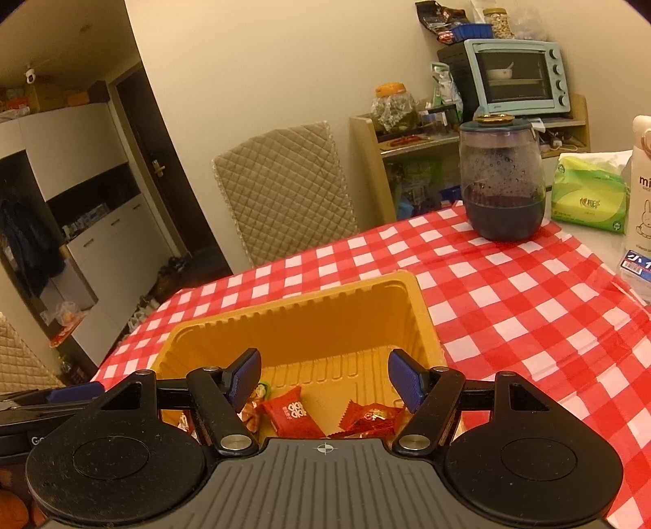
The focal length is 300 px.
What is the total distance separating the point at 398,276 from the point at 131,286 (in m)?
2.59

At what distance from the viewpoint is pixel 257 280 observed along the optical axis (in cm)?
49.5

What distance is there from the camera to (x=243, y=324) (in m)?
0.31

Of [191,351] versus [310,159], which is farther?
[310,159]

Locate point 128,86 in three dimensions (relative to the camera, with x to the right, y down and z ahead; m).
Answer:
(-1.974, -1.956, 2.102)

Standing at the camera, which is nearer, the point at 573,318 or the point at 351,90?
the point at 573,318

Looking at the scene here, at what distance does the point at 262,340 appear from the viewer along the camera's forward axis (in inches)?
12.18

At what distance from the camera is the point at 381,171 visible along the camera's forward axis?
85.9 centimetres

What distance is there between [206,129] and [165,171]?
77.46 inches

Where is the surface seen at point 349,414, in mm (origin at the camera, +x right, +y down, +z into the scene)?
(19, 104, 222)

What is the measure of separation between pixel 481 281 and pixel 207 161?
47.31 inches

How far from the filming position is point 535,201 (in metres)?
0.32

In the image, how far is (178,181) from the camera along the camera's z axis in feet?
8.85

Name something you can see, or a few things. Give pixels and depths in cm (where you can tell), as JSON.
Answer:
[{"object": "crumpled red wrapper", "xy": [372, 419], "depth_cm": 20.5}, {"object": "green tissue pack", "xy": [590, 195]}, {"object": "lidded glass jar", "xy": [503, 183]}]

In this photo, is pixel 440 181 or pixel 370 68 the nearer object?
pixel 370 68

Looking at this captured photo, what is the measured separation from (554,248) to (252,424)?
0.41 m

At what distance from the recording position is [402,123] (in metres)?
0.93

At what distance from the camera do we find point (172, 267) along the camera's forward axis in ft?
8.95
